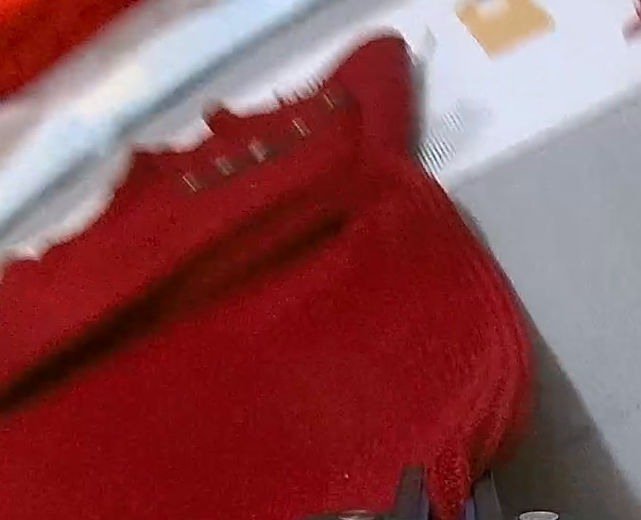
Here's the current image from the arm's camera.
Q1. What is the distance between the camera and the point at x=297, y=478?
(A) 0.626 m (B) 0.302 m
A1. B

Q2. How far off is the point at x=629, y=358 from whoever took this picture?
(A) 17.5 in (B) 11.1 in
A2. B

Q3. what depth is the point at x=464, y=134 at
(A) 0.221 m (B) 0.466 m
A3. B

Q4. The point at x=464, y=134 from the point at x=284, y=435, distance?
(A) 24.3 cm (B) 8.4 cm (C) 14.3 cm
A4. A

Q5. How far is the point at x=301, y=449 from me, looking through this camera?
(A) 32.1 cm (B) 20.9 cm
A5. A

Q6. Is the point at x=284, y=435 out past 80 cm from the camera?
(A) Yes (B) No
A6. B

